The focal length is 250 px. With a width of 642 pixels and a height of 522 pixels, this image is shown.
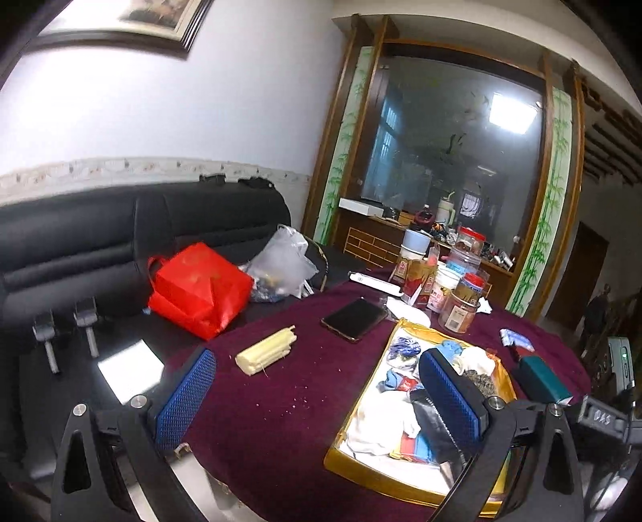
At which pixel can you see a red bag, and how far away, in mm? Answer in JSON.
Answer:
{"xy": [199, 289], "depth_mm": 704}

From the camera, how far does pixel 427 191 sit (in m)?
1.432

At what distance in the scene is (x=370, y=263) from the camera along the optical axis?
5.122ft

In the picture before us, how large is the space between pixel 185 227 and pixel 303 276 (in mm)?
578

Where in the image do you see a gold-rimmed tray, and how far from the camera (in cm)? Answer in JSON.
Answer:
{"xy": [371, 478], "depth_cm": 14.8}

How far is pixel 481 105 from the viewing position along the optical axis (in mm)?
1020

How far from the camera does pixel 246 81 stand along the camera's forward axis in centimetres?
105.8

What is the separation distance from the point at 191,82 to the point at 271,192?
2.743ft

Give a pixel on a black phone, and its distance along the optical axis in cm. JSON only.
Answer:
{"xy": [353, 319], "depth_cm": 44.6}

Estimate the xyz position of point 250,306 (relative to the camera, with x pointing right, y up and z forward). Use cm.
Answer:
(-26.5, -11.8, 96.4)

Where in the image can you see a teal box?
[541, 380]

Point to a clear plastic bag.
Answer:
(281, 261)

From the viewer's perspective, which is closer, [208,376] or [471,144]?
[208,376]

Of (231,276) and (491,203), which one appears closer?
(231,276)

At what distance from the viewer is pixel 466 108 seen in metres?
1.088

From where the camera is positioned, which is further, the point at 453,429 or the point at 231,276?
the point at 231,276

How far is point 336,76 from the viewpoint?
4.867 feet

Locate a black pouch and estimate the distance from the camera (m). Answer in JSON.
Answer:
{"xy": [435, 426], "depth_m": 0.192}

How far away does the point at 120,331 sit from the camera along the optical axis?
0.623 m

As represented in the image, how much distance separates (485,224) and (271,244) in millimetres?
1262

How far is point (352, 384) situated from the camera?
11.95 inches

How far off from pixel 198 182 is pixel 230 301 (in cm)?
74.0

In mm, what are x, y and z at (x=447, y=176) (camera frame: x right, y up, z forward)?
(830, 641, 1320)
